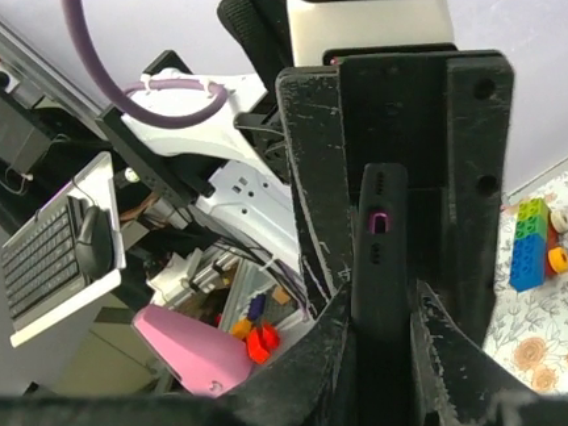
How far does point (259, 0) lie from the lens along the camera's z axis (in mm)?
260

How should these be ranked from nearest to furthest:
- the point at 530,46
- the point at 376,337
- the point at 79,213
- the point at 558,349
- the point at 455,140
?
the point at 376,337, the point at 455,140, the point at 558,349, the point at 530,46, the point at 79,213

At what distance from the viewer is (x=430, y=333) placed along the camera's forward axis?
9.8cm

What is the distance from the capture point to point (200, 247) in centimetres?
154.5

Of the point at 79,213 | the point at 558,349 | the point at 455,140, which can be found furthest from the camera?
the point at 79,213

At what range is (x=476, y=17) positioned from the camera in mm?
734

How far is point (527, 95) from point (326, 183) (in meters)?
0.698

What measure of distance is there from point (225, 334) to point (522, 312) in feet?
1.833

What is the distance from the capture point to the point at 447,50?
0.199 meters

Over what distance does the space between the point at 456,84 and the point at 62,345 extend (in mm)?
2423

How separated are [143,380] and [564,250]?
307.8cm

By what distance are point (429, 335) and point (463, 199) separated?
96 mm

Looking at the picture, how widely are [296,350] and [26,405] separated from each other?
0.062 m

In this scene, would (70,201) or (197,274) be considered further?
(197,274)

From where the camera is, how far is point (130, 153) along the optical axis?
536 mm

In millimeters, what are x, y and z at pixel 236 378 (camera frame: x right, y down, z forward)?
(-76, 277, 981)

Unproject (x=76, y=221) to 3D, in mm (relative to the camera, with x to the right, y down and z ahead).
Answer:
(-300, 13, 909)

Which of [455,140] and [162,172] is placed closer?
[455,140]

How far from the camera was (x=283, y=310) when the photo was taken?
3.472ft

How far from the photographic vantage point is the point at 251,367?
1008 mm

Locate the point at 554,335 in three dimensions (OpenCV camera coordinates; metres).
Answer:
(0.279, 0.128, 0.550)

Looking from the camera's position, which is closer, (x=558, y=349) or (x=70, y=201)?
(x=558, y=349)

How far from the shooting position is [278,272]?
3.204ft
